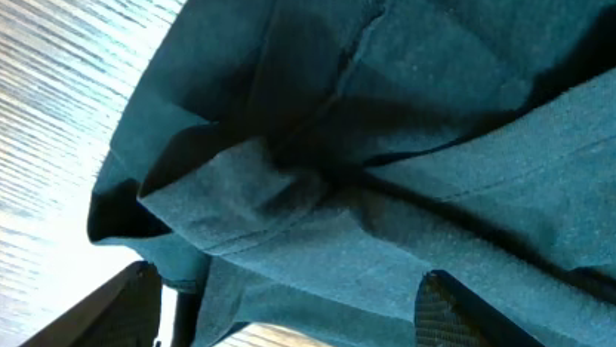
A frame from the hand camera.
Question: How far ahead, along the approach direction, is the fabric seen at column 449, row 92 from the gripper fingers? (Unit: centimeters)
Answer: The fabric seen at column 449, row 92 is 4.8 cm ahead.

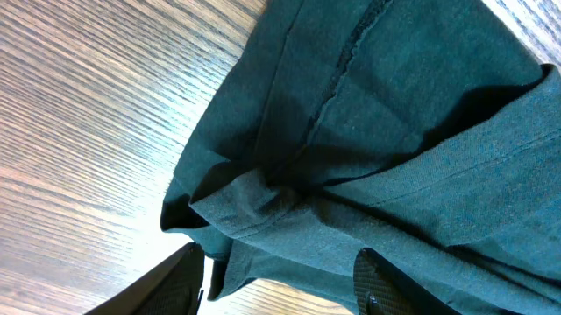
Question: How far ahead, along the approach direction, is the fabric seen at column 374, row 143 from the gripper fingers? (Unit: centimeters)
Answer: The fabric seen at column 374, row 143 is 4.9 cm ahead.

